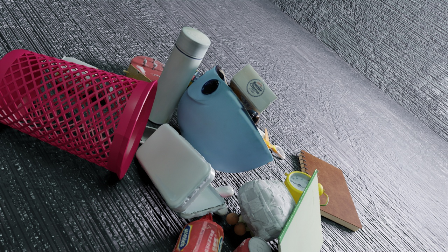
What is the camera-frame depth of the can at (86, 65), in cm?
69.3
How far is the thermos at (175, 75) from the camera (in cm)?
71.4
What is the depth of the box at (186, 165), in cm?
59.2
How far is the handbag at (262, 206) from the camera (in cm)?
60.4
